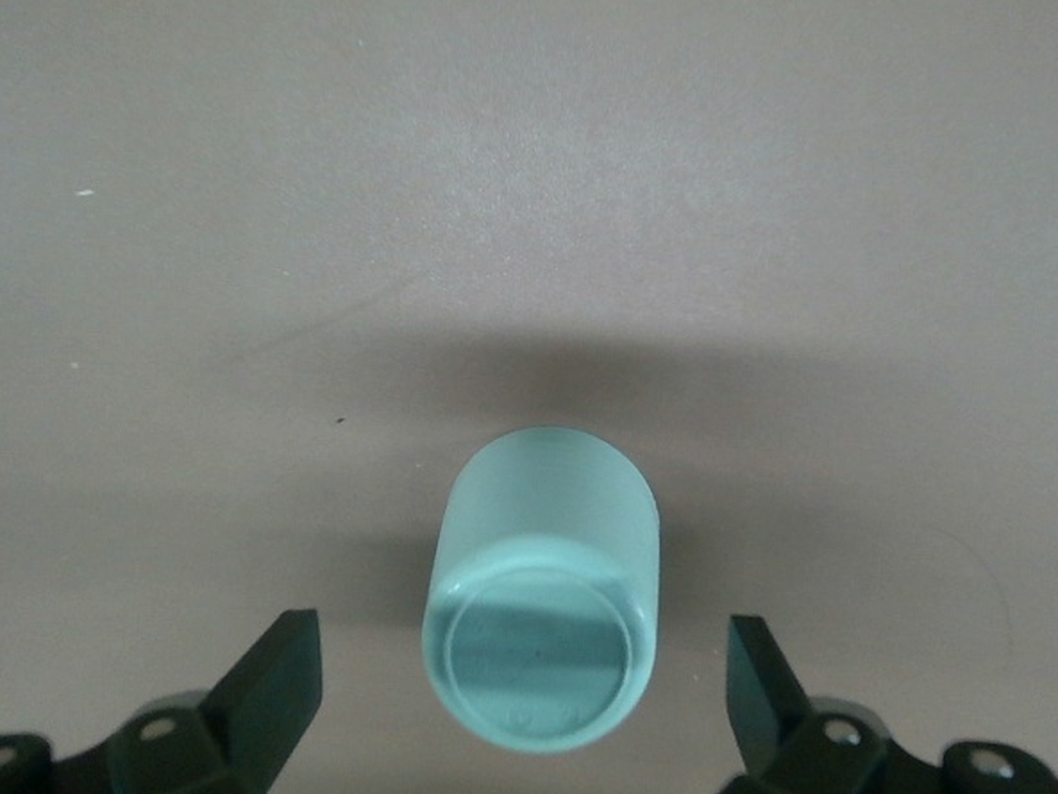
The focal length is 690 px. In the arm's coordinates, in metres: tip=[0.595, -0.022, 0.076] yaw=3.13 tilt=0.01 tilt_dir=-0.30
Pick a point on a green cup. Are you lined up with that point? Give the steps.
Green cup: at (545, 619)
Spot straight below the gripper: (530, 632)
Offset right in the image ≈ 0.004 m
Offset up in the image ≈ 0.004 m
Image right, in the arm's axes = (cos(yaw), sin(yaw)) = (cos(3.13), sin(3.13)) = (-1.000, 0.012)
Image up, in the arm's axes = (-sin(yaw), cos(yaw)) = (-0.012, -1.000)
Move = offset right * image right + offset up * image up = 0.004 * (-1.000, 0.012) + 0.004 * (-0.012, -1.000) = (-0.004, -0.004) m
New position = tip + move = (0.595, -0.022) + (-0.004, -0.004) = (0.591, -0.026) m
Length of the move = sqrt((-0.004)^2 + (-0.004)^2) = 0.006 m
Lined up (within 0.02 m)? 0.006 < 0.02, so yes
